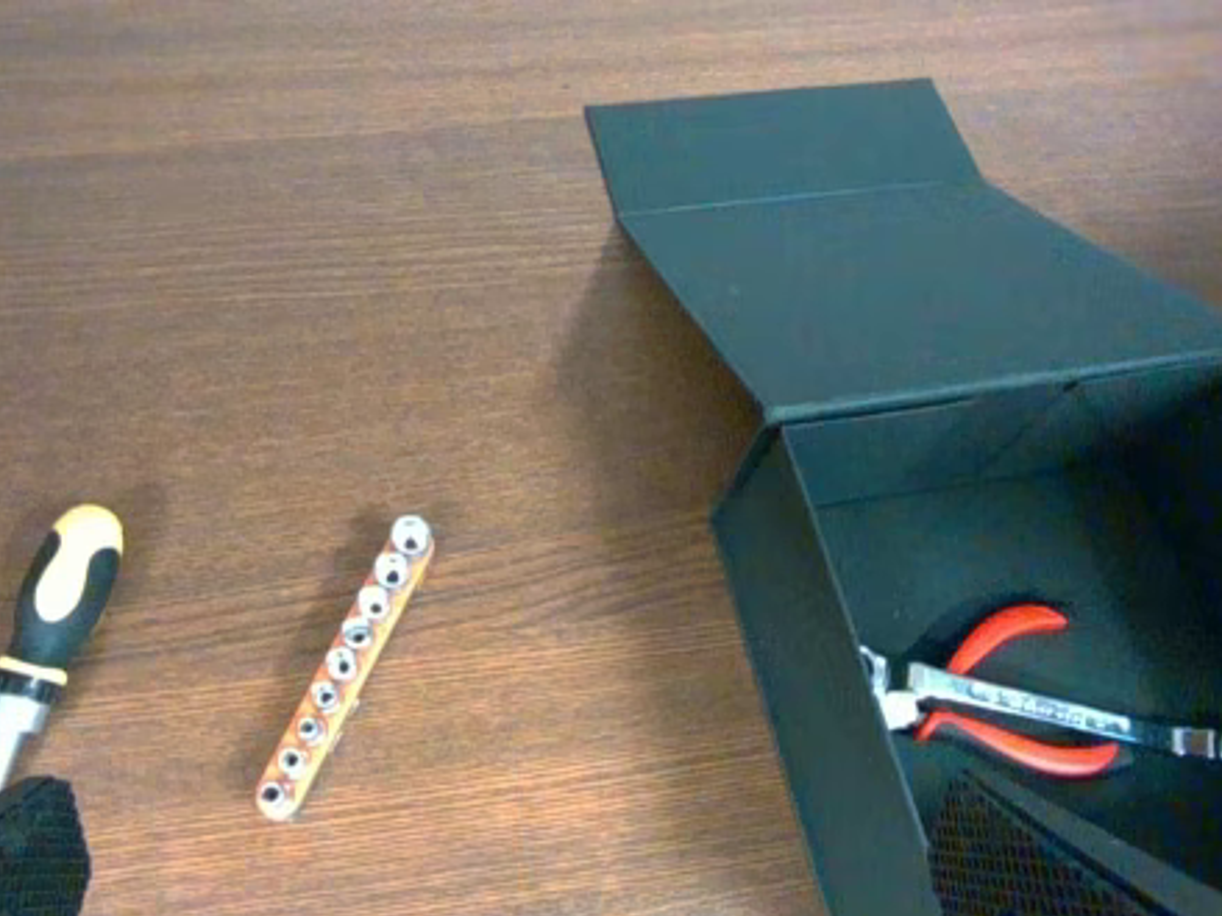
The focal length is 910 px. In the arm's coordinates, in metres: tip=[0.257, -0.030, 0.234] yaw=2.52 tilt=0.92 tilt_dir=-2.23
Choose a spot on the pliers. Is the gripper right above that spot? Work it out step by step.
Pliers: at (931, 686)
Spot straight below the gripper: (475, 909)
Gap right in the picture ≈ 0.171 m
Gap up in the picture ≈ 0.078 m
Picture right, in the arm's axes = (cos(yaw), sin(yaw)) = (cos(2.52), sin(2.52)) = (-0.813, 0.582)
Picture up, in the arm's axes = (-sin(yaw), cos(yaw)) = (-0.582, -0.813)
Move = gap right · picture right + gap up · picture up = 0.171 · (-0.813, 0.582) + 0.078 · (-0.582, -0.813) = (-0.184, 0.036) m
New position = tip + move = (0.257, -0.030) + (-0.184, 0.036) = (0.073, 0.006) m
Length of the move = √((-0.184)² + 0.036²) = 0.187 m
Lined up (within 0.02 m)? 0.187 ≥ 0.02, so no
